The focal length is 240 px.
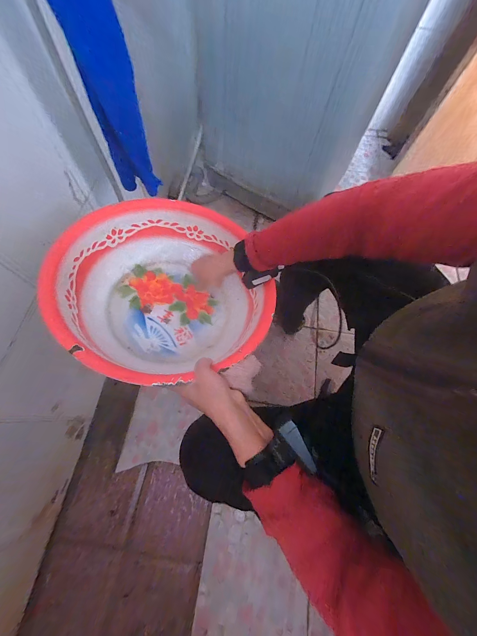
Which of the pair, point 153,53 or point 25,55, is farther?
point 153,53

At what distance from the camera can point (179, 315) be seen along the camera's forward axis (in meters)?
0.522

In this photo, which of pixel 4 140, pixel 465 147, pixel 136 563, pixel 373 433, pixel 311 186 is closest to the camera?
pixel 373 433

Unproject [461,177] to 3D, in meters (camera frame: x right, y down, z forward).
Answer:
(0.194, -0.122, 0.211)

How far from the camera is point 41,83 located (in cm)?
40.5

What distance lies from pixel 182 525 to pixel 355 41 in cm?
147.6

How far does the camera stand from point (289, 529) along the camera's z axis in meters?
0.292

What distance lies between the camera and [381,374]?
0.257 meters

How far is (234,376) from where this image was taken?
367 mm

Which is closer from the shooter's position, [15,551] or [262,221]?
[15,551]

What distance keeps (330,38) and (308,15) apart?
96 millimetres

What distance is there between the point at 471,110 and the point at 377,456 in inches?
47.73

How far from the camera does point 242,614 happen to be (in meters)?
0.641

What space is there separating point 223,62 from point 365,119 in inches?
22.98

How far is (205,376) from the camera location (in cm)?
34.2

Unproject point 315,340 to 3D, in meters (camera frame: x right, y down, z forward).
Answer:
(0.289, 0.086, 0.909)

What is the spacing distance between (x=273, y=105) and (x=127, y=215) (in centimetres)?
84.2

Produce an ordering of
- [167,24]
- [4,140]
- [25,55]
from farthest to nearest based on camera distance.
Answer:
[167,24] > [4,140] > [25,55]

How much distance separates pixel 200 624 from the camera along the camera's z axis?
61.9 cm

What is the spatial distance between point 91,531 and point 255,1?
4.956ft

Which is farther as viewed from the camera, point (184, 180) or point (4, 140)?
point (184, 180)

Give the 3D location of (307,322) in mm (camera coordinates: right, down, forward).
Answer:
(264, 17, 936)

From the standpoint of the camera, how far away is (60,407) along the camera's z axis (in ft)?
2.027
